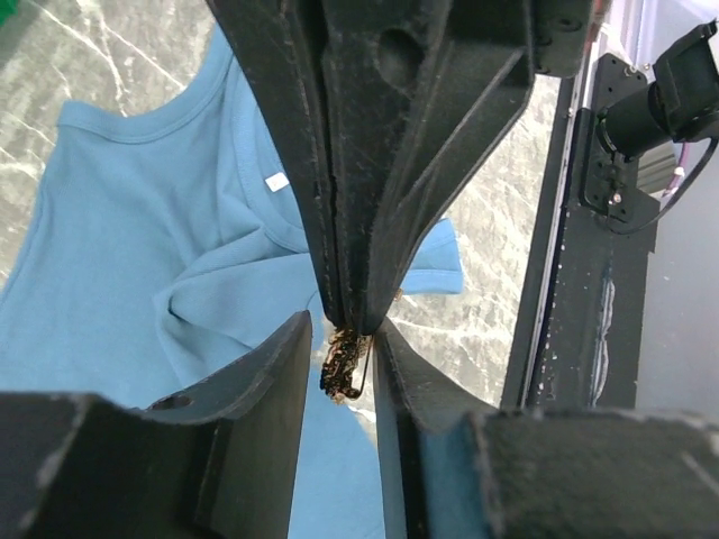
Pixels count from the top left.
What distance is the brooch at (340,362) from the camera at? Roughly 0.120 meters from the viewpoint.
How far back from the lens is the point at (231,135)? Close to 0.339 meters.
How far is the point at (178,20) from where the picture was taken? Maybe 0.354 meters.
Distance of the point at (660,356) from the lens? Its depth is about 0.465 meters.
